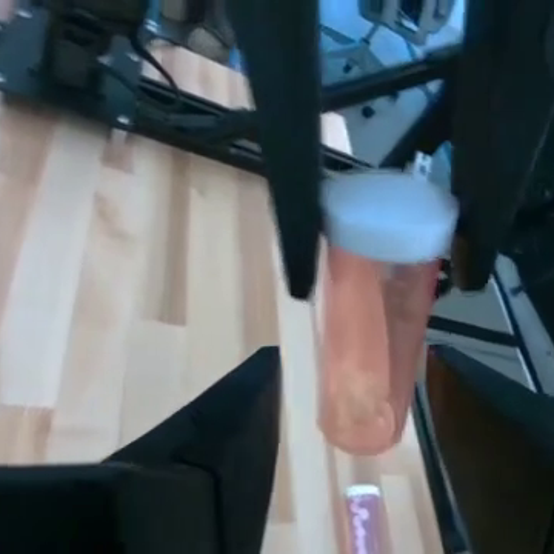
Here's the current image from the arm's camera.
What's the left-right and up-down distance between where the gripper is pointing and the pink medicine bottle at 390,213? To aim the arm at the pink medicine bottle at 390,213, jog it 0.1 inches right and 1.5 inches up.
